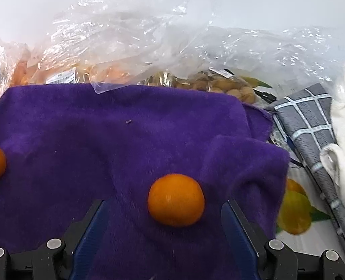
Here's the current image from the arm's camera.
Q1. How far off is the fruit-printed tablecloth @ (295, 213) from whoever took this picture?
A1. 16.9 centimeters

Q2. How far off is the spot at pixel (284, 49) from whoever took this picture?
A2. 18.8 centimeters

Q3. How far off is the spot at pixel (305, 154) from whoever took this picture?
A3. 18.6 centimeters

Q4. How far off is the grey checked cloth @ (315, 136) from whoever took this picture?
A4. 19.4 centimeters

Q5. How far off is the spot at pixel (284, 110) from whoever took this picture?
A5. 21.9 centimeters

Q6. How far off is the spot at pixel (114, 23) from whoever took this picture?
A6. 25.6 centimeters

